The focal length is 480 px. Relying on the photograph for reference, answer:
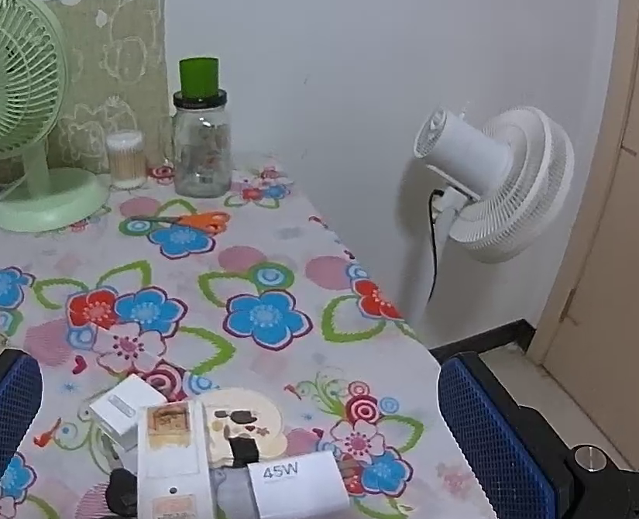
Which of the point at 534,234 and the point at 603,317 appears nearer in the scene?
the point at 534,234

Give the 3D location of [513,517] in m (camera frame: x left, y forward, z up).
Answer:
(-0.039, 0.076, -0.049)

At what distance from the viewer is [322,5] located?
698 mm

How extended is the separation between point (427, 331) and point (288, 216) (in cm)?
77.3

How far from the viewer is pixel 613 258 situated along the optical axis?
1102 millimetres

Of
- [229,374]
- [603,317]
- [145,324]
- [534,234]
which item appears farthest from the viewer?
[603,317]

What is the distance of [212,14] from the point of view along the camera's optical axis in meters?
0.64

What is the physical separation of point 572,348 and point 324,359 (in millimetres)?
1181

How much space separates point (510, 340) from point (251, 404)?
4.403 feet

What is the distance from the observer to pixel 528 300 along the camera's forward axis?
138.4 cm

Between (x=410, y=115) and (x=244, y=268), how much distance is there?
1.732ft

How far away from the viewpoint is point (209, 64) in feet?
1.82

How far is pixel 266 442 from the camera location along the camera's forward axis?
316 mm

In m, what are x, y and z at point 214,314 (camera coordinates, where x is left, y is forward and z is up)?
(0.097, 0.439, -0.053)

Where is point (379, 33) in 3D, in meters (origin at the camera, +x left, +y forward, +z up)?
(-0.116, 0.760, 0.386)

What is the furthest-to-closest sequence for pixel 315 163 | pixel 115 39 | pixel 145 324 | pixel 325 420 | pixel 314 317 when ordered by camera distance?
pixel 315 163 → pixel 115 39 → pixel 314 317 → pixel 145 324 → pixel 325 420

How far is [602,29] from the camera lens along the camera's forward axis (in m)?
0.95

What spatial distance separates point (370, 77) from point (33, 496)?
785mm

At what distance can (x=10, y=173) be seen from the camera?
633 millimetres

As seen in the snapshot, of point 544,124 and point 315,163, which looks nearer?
point 544,124

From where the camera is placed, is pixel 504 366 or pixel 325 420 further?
pixel 504 366

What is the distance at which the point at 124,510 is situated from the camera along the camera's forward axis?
0.855 feet

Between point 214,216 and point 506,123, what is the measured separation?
0.56 m
